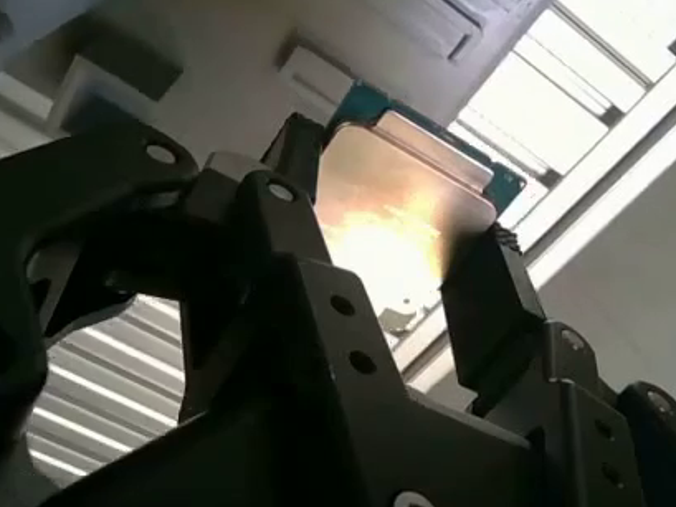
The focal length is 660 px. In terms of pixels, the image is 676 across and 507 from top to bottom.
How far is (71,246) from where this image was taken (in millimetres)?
89

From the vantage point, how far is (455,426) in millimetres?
85

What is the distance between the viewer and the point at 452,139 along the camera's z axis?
0.139 m

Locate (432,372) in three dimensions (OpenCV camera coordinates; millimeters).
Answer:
(55, 69, 378)

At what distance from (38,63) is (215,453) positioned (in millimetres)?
262

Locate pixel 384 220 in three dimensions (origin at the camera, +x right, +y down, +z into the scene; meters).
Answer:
(0.011, -0.007, 0.146)

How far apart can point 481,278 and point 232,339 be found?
0.067 meters

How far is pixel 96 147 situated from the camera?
0.328ft

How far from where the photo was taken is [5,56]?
0.499 feet

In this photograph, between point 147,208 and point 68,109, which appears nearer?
point 147,208

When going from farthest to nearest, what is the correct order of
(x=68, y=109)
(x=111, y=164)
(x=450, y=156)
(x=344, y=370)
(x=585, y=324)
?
(x=585, y=324) > (x=68, y=109) > (x=450, y=156) > (x=111, y=164) > (x=344, y=370)

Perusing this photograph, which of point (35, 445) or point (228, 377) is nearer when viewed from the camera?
point (228, 377)

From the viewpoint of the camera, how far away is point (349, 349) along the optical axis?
0.079m

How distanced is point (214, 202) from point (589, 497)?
70 mm

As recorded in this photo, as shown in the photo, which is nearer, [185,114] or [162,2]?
[162,2]

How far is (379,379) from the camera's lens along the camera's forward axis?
0.077 metres

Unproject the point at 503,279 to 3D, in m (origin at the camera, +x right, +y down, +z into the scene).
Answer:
(0.034, 0.005, 0.135)

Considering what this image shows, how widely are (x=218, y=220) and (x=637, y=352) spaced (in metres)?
1.560

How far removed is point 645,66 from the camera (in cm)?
27.4

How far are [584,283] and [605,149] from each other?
115.4cm

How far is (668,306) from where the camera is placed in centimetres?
139.6

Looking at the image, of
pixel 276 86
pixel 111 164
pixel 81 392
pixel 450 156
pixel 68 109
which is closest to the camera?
pixel 111 164

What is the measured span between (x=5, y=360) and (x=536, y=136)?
0.268 metres
